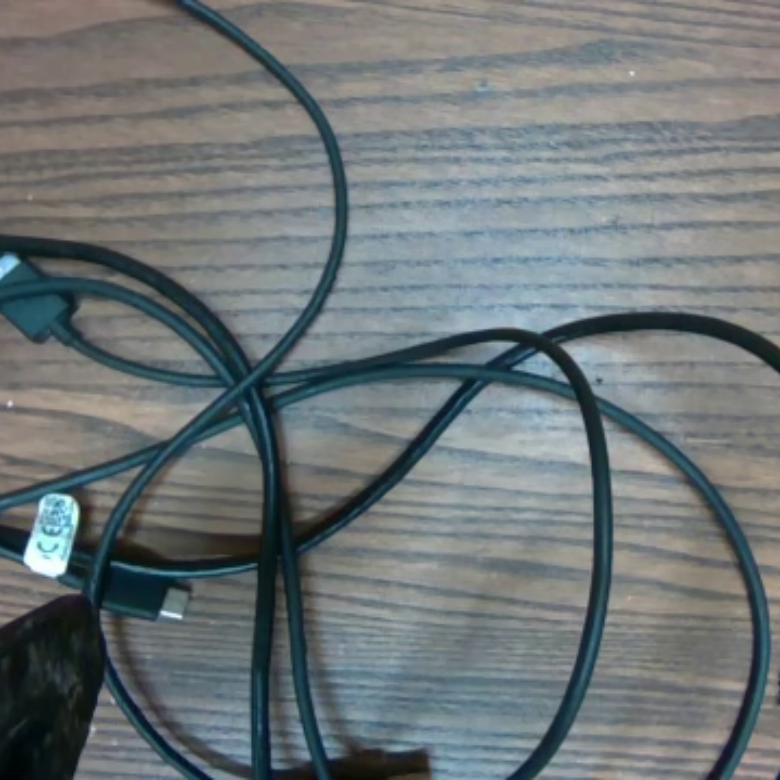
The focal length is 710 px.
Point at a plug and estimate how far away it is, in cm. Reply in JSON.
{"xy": [42, 313], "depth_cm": 19.2}
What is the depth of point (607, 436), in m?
0.209
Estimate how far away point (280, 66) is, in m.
0.203
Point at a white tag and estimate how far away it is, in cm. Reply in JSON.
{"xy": [55, 521], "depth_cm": 18.6}
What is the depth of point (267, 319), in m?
0.203
